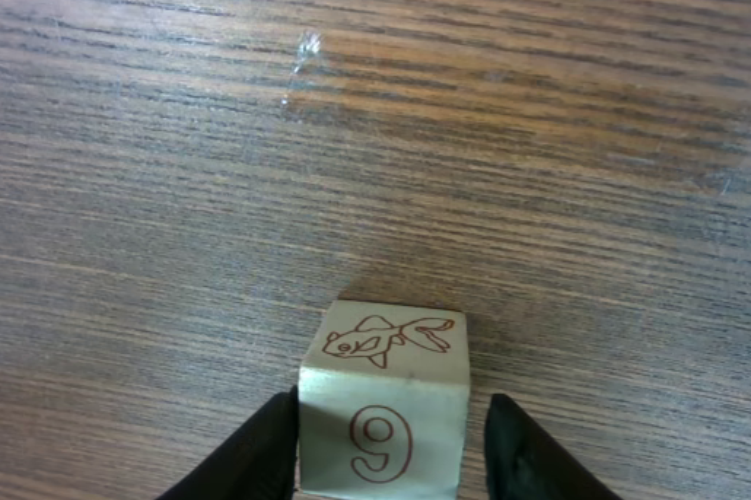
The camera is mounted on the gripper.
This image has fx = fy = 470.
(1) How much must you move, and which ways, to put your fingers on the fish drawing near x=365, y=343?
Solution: 0.005 meters to the left, 0.015 meters up, 0.004 meters forward
